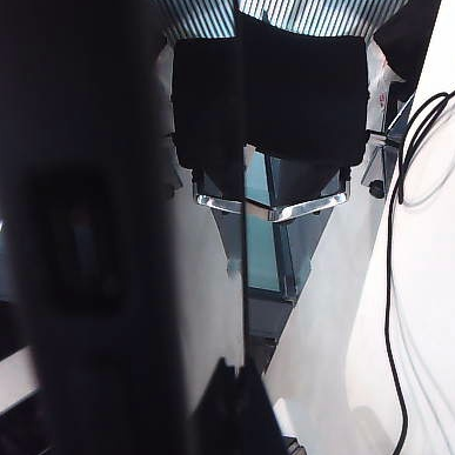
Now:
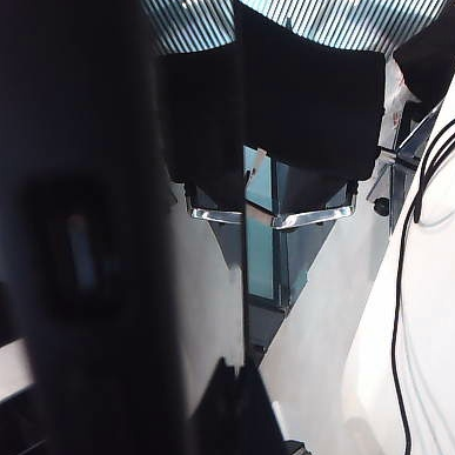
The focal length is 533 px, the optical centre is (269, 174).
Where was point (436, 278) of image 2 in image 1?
[426, 261]
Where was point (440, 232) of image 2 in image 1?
[423, 211]
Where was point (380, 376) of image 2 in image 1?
[380, 361]
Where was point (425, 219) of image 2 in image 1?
[409, 199]
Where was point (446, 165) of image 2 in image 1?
[424, 145]
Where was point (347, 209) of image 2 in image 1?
[342, 196]
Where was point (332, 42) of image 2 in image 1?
[311, 31]
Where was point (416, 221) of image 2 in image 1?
[401, 202]
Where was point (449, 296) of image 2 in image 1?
[439, 279]
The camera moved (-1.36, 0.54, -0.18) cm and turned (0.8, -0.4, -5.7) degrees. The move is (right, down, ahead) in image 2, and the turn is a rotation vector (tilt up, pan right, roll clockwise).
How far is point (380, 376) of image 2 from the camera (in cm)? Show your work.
Match in image 1: (380, 361)
Lens distortion: small
Without the rotation = (380, 361) rotated by (-0.8, 0.4, 5.7) degrees = (365, 380)
Shift in x = 365 - 380 = -15 px
Pixels from centre = 365 - 269 = 96 px
Depth = (focal length * move right - pixels from centre * move ahead) / shift = (533 * (-1.36) - 96 * (-0.18)) / (-15) = (-724.88 - (-17.28)) / (-15) = -707.6 / (-15) = 47.2 cm
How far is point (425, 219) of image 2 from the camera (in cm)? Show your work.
Match in image 1: (409, 199)
Lens distortion: small
Without the rotation = (409, 199) rotated by (-0.8, 0.4, 5.7) degrees = (410, 221)
Shift in x = 410 - 425 = -15 px
Pixels from centre = 410 - 269 = 141 px
Depth = (focal length * move right - pixels from centre * move ahead) / shift = (533 * (-1.36) - 141 * (-0.18)) / (-15) = (-724.88 - (-25.38)) / (-15) = -699.5 / (-15) = 46.6 cm
